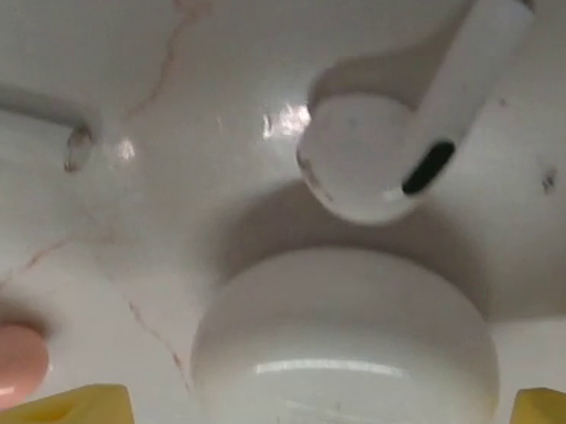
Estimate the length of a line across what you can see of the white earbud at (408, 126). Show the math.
Actual size ≈ 2.9 cm
Edges: (313, 193), (513, 53)
Size in the image = √((513 − 313)² + (193 − 53)²) = 244 px
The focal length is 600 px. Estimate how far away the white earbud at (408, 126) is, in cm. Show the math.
Distance = focal length × actual size ÷ size in the image = 600 × 2.9 ÷ 244 = 7.1 cm
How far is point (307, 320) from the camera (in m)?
0.081
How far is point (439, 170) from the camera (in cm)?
6.5
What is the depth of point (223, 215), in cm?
9.2
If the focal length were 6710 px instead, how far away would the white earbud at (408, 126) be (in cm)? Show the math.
Distance = focal length × actual size ÷ size in the image = 6710 × 2.9 ÷ 244 = 79.8 cm
